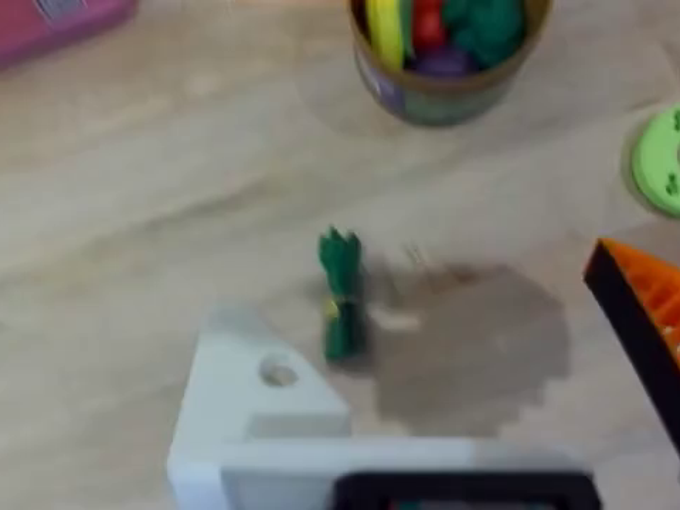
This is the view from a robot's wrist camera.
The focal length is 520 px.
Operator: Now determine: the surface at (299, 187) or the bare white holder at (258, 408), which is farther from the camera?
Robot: surface at (299, 187)
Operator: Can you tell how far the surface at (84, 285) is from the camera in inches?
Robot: 19.2
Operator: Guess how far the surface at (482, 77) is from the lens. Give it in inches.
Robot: 15.0
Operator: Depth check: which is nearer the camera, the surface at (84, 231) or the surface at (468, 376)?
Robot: surface at (468, 376)
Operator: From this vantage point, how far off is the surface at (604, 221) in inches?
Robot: 17.0
